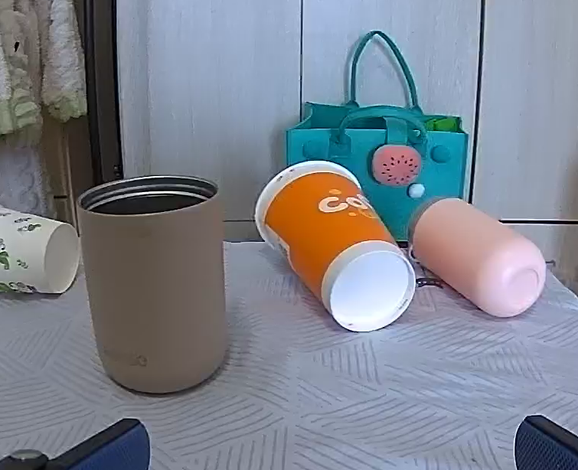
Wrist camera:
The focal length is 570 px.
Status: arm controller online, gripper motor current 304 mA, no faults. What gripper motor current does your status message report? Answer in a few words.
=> 304 mA
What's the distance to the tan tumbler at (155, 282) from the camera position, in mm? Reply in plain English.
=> 269 millimetres or so.
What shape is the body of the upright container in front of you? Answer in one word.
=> Cylindrical
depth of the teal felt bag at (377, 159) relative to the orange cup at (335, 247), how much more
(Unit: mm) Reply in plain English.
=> By about 525 millimetres.
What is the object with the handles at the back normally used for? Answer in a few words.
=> Carrying things
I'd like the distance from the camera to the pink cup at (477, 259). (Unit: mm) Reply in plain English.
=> Looks like 373 millimetres.
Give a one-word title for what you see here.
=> Drinkware
